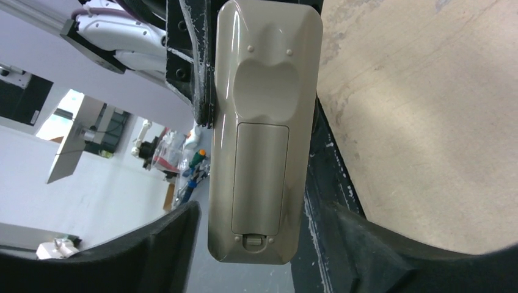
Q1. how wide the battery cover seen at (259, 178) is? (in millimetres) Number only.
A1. 24

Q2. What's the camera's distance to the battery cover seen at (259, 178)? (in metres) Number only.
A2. 0.127

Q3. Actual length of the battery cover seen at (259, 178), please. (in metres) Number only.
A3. 0.054

